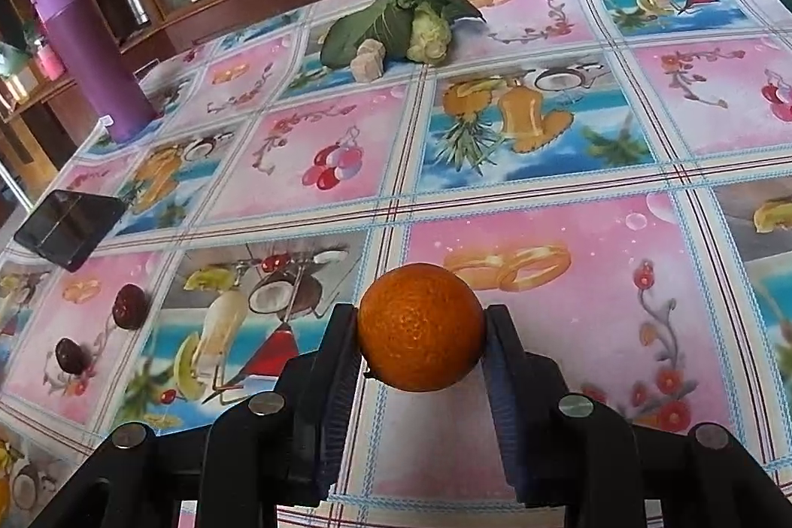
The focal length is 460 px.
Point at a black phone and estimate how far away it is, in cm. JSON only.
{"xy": [70, 223], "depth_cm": 32.4}
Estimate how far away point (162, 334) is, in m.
0.214
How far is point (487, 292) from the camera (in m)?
0.182
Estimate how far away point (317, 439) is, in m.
0.072
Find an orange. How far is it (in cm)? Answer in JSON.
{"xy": [420, 322], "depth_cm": 10.4}
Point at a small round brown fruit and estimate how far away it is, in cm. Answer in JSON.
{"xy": [132, 305], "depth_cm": 22.0}
